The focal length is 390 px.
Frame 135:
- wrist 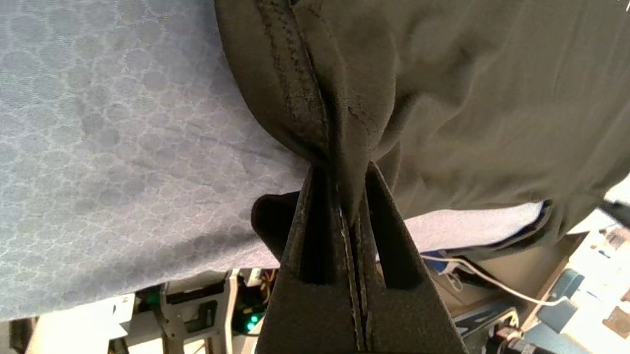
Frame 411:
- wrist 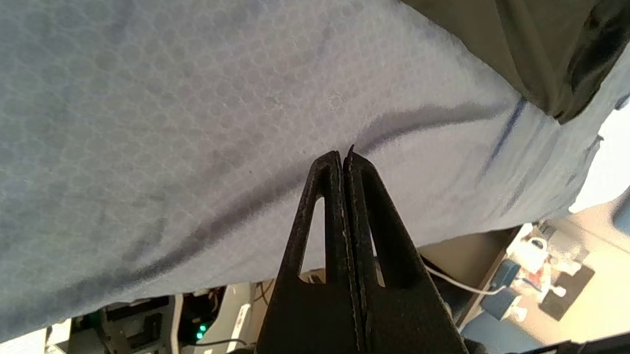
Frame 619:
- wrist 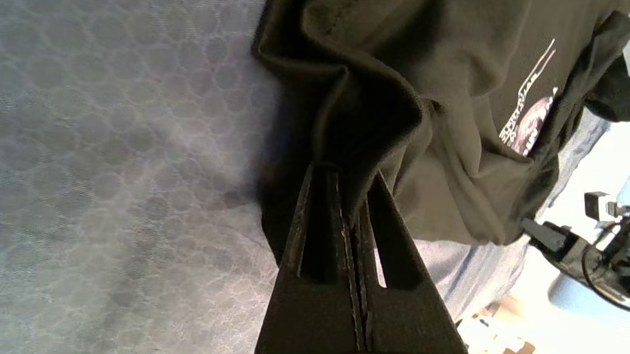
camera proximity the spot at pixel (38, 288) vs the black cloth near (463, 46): The spot at pixel (38, 288).
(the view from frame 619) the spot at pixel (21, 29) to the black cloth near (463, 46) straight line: 0.154m.
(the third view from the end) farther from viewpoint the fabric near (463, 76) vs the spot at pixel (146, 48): The fabric near (463, 76).
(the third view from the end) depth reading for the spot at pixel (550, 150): 0.355m.
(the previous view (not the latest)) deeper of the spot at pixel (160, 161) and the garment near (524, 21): The garment near (524, 21).
